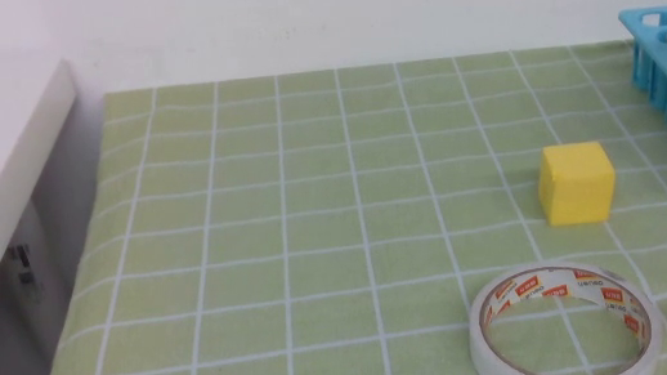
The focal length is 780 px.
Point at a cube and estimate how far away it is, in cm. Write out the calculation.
Pixel: (576, 186)
Edges: (573, 145), (580, 222)
Span in the image = √((580 − 573)² + (222 − 145)²) = 77 px
Real span ≈ 4.9 cm
Depth = focal length × real span / span in the image = 780 × 4.9 / 77 = 49.6 cm
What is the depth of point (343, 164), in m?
0.575
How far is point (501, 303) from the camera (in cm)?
43.7
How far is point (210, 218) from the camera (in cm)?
52.9
